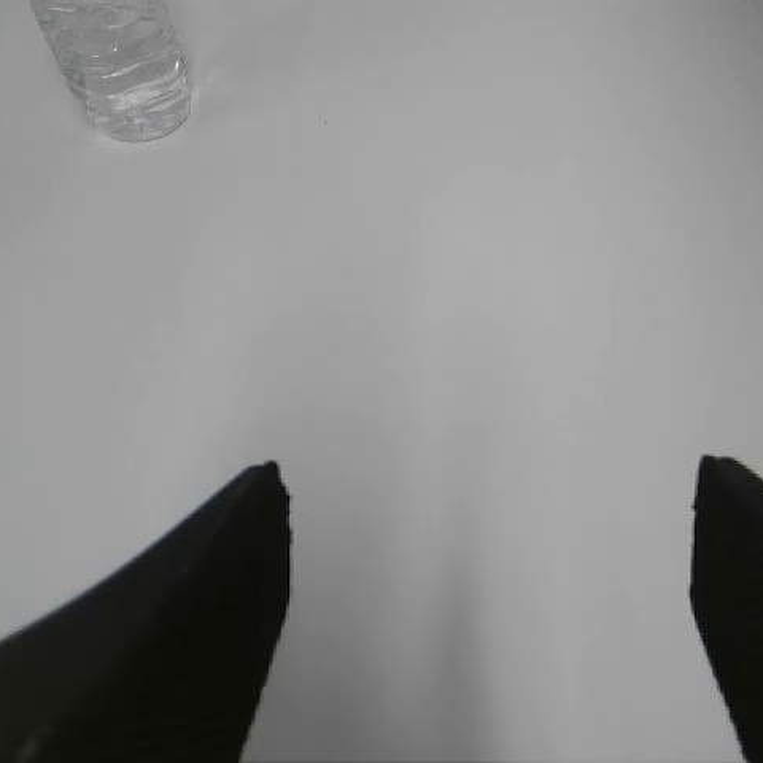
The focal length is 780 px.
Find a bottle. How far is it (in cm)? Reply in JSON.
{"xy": [120, 65], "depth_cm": 46.1}
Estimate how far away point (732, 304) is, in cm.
45.9
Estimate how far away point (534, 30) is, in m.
0.596
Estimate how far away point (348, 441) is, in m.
0.392
